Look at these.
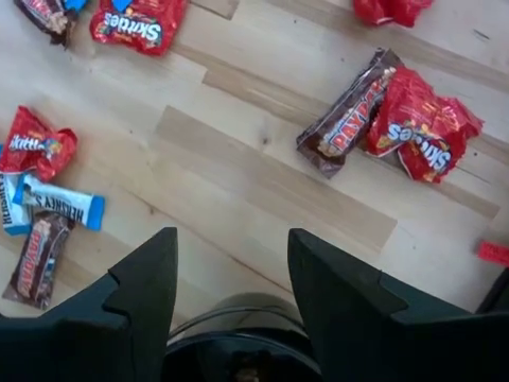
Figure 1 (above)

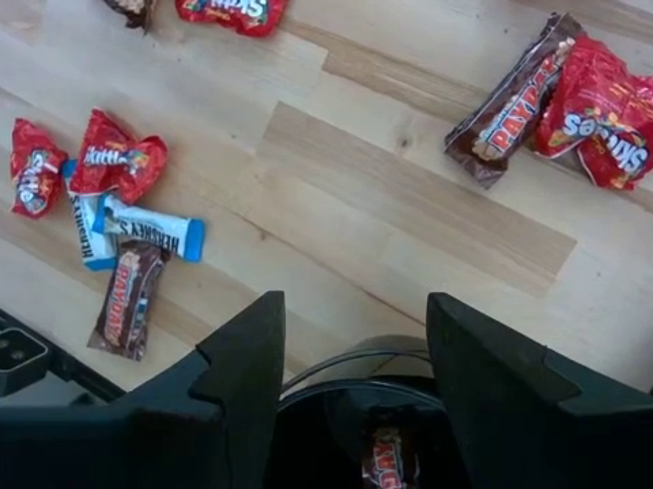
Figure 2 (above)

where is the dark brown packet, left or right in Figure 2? Right.
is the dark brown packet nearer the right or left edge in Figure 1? Right.
